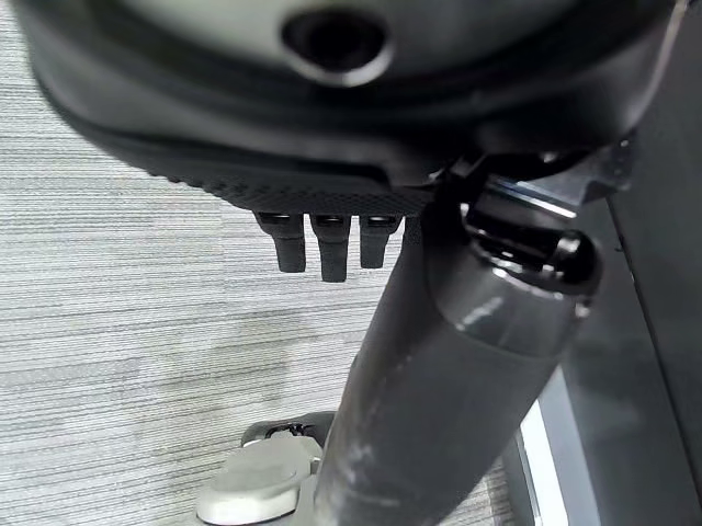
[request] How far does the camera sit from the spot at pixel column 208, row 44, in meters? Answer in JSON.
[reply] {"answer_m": 0.045}
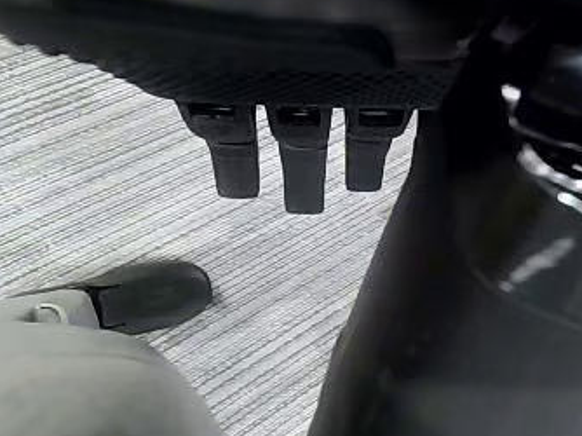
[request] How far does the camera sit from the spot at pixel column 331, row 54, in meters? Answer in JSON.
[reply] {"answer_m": 0.073}
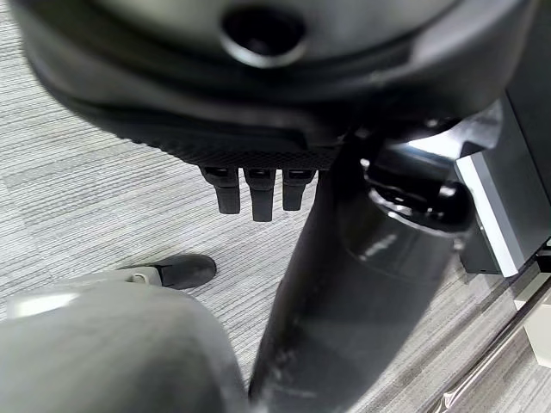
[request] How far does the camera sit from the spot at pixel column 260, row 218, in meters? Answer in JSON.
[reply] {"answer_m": 0.211}
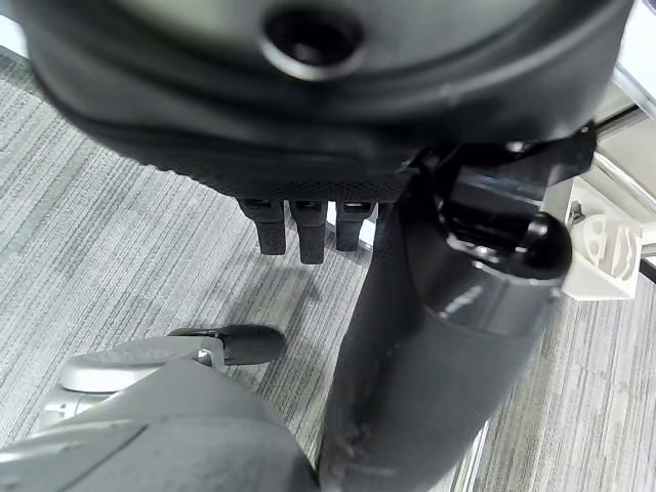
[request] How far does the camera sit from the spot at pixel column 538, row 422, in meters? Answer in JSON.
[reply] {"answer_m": 0.788}
